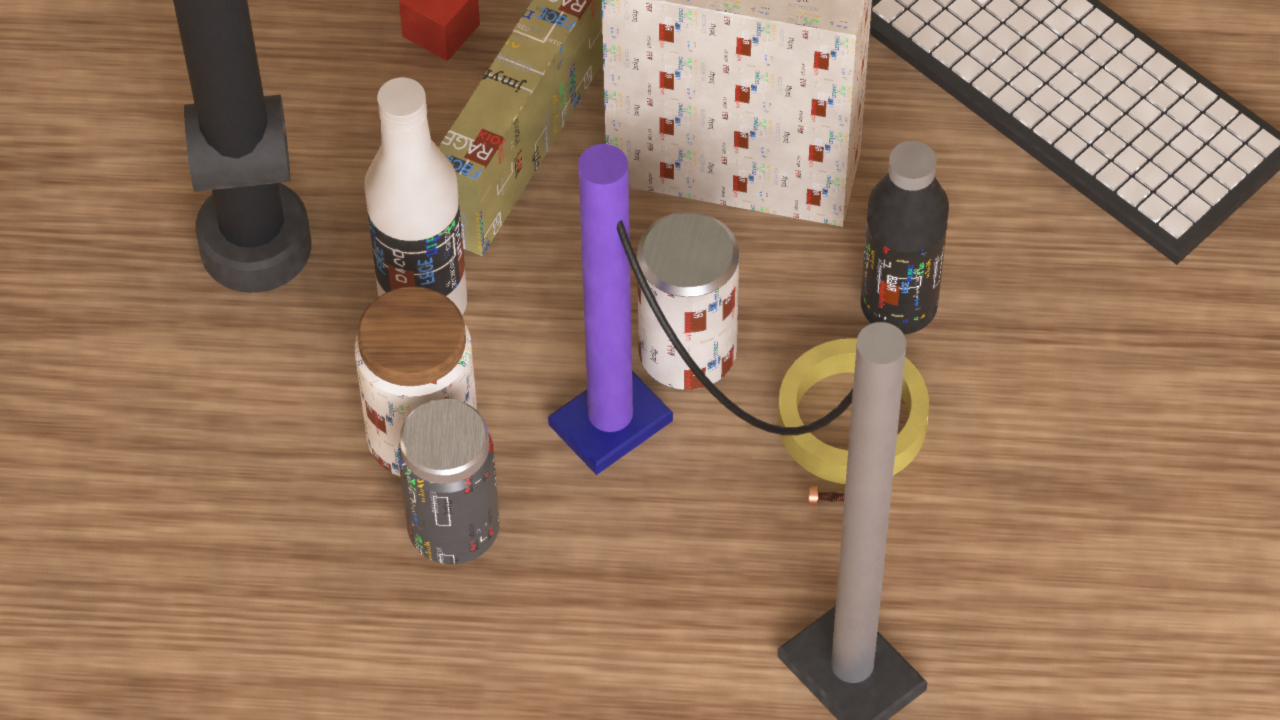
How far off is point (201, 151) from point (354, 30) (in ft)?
0.882

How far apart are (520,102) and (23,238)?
360mm

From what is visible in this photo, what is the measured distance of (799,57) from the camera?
7.603 ft

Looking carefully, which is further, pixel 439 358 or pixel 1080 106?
pixel 1080 106

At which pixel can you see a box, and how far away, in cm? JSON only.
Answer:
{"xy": [521, 110], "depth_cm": 241.2}

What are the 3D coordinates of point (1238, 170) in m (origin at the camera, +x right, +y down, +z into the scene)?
(0.413, -0.131, 2.469)

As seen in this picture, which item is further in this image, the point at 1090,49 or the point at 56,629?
the point at 1090,49

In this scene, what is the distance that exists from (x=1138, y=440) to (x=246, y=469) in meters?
0.591

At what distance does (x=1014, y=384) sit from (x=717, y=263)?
0.235 m

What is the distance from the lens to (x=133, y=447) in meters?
2.377

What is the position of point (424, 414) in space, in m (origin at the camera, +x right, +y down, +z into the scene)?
(-0.135, 0.034, 2.251)

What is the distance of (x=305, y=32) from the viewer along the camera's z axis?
2.561 meters

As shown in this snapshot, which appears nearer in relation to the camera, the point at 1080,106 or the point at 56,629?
the point at 56,629

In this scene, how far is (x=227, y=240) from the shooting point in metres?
2.422

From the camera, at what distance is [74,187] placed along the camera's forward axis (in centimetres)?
249.0

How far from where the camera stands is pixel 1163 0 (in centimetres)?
257.1

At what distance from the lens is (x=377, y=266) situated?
2378 millimetres

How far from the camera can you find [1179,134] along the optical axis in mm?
2490
